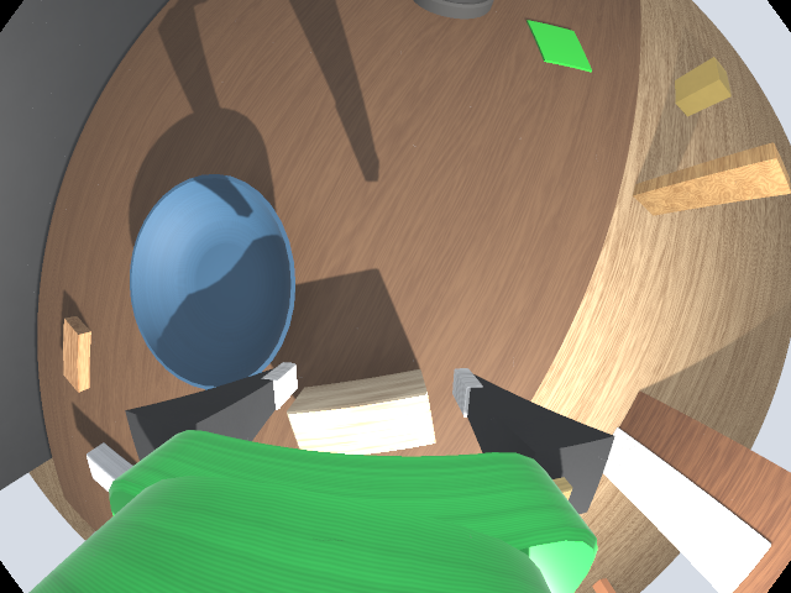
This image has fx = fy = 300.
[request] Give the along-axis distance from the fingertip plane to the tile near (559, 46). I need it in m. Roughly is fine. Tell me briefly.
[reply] Still 0.06 m.
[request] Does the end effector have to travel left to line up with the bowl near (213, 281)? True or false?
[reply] true
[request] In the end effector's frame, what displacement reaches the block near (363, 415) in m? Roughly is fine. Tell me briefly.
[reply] Approximately 0.01 m left, 0.03 m down and 0.03 m forward.
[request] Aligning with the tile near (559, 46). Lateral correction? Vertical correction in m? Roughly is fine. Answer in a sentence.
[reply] It needs 0.19 m right and 0.31 m up.
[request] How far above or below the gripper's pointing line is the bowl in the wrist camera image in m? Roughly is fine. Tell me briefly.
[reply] 0.05 m up in the wrist view.
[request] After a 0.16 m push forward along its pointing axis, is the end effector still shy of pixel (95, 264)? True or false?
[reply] false
